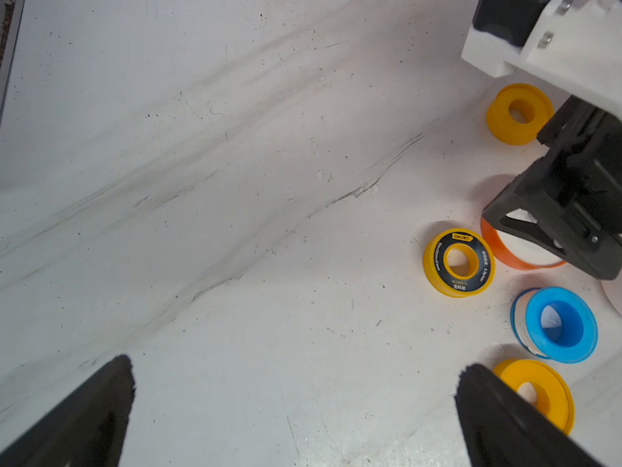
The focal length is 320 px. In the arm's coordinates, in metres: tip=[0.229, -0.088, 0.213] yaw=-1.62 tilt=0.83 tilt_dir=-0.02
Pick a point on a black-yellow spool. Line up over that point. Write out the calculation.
Black-yellow spool: pixel (458, 261)
Spot straight below the gripper: (314, 346)
Error right in the image ≈ 0.132 m
Error up in the image ≈ 0.067 m
Image right, in the arm's axes = (cos(yaw), sin(yaw)) = (cos(-1.62), sin(-1.62)) = (-0.049, -0.999)
Image up, in the arm's axes = (-sin(yaw), cos(yaw)) = (0.999, -0.049)
Move = error right × image right + error up × image up = 0.132 × (-0.049, -0.999) + 0.067 × (0.999, -0.049) = (0.060, -0.135) m
Target = tip + move = (0.229, -0.088) + (0.060, -0.135) = (0.289, -0.223) m
Distance to move = √(0.060² + (-0.135)²) = 0.148 m
Lined up before the move (within 0.02 m)? 0.148 ≥ 0.02, so no
